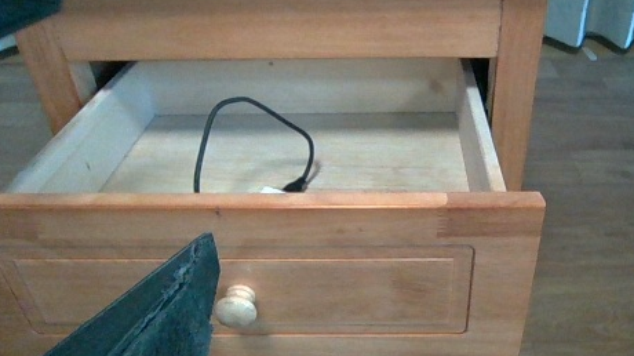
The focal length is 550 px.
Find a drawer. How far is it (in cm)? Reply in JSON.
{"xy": [401, 258], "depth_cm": 32.8}
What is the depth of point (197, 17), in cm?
44.9
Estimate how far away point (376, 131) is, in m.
0.567
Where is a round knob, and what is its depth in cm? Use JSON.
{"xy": [236, 309], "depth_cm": 32.7}
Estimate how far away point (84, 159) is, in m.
0.461
